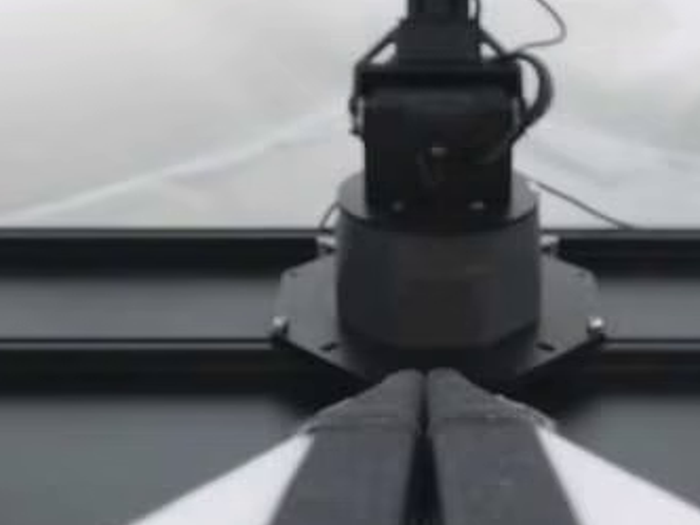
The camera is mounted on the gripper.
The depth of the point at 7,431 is 0.752 meters.
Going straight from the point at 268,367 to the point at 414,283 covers 0.105 meters.
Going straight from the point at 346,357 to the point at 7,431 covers 0.192 meters.
